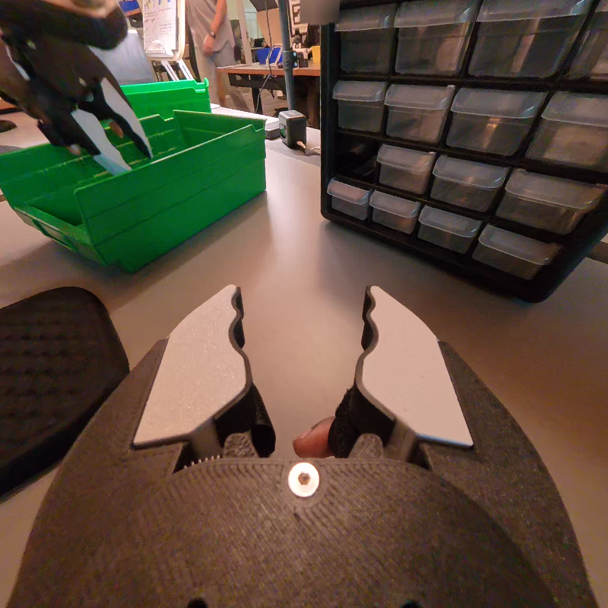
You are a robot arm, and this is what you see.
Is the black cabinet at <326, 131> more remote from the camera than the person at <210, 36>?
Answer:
No
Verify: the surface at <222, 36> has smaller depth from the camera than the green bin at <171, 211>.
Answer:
No
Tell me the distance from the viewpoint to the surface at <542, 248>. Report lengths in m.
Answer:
The z-distance from the camera to the surface at <542, 248> is 0.209 metres.
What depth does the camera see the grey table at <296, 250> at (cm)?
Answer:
The grey table at <296, 250> is at a depth of 32.2 centimetres.
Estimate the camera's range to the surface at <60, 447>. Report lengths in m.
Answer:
In camera coordinates, the surface at <60, 447> has a depth of 0.169 metres.
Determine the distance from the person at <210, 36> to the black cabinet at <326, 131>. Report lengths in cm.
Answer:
The actual distance between the person at <210, 36> and the black cabinet at <326, 131> is close to 374.7 centimetres.
